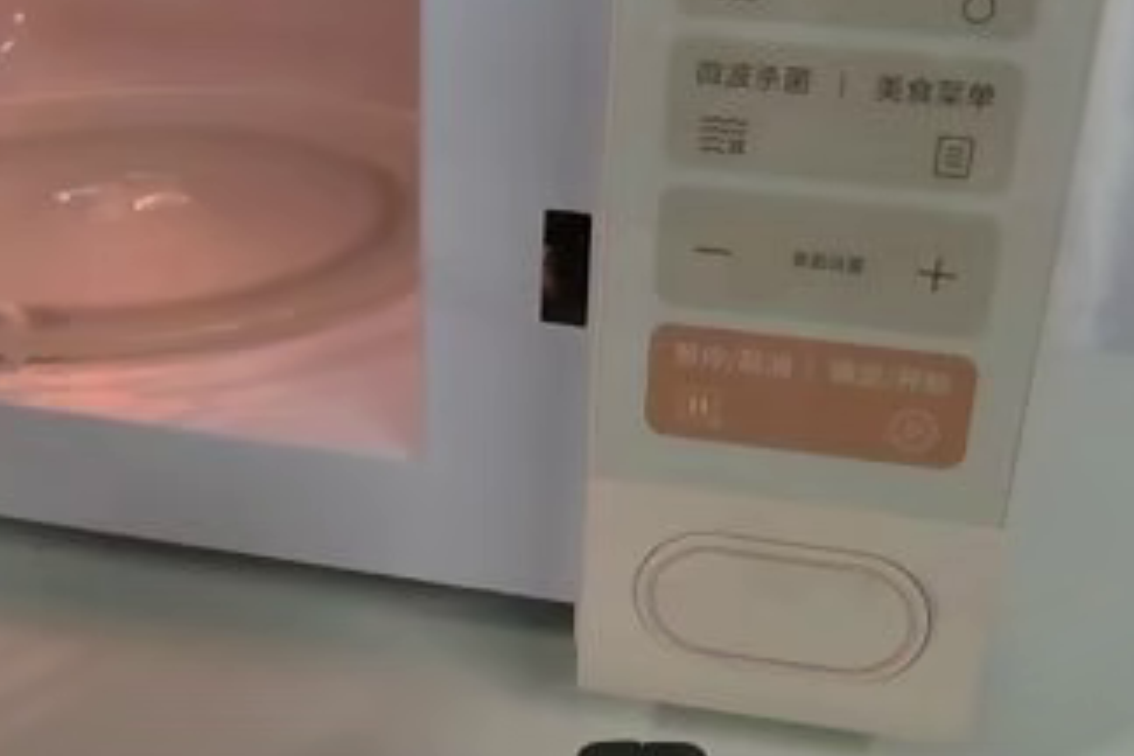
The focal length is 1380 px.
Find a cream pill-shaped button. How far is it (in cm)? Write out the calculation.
Pixel: (782, 603)
Edges: (634, 589), (933, 623)
Size in the image = sqrt((933 - 634)^2 + (623 - 589)^2) = 301 px
Physical size ≈ 5.8 cm
Depth = focal length * physical size / size in the image = 1380 * 5.8 / 301 = 26.6 cm
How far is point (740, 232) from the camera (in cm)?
24.0
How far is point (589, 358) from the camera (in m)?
0.256
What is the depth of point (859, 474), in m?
0.253
